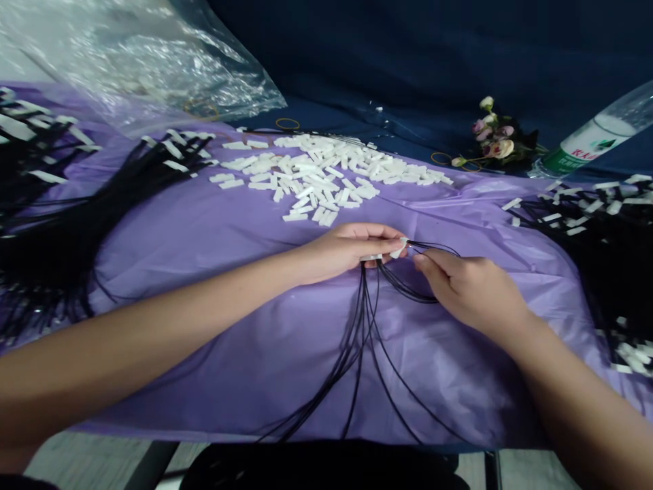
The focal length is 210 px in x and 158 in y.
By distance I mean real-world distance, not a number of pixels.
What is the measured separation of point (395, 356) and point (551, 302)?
21.4 centimetres

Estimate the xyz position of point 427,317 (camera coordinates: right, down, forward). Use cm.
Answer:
(10.9, 10.5, 21.6)

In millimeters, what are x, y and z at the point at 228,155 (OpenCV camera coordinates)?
(-143, -180, 358)

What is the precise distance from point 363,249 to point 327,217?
112 millimetres

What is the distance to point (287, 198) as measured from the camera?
0.32 meters

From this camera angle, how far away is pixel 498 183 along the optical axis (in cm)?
31.2

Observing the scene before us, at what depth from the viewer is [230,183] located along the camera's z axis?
328 millimetres

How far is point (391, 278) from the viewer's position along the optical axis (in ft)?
0.73

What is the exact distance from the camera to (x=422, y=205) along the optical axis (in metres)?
0.29

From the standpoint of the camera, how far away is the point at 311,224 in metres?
0.29

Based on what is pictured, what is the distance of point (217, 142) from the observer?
37.9cm

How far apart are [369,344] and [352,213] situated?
212 millimetres

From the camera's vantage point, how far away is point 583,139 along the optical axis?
24.6 centimetres

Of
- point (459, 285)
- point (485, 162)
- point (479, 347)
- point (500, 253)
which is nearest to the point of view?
point (459, 285)

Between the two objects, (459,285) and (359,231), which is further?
(359,231)

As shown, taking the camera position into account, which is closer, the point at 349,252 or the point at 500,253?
the point at 349,252

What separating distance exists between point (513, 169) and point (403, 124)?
24.5 cm

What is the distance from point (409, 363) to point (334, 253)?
0.518ft

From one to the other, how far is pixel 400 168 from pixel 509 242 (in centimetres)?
23.1

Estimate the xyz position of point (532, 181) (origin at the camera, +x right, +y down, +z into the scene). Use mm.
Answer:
(363, -151, 312)

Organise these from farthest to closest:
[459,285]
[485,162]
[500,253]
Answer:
[485,162] → [500,253] → [459,285]

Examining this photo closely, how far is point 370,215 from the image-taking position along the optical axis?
11.92 inches
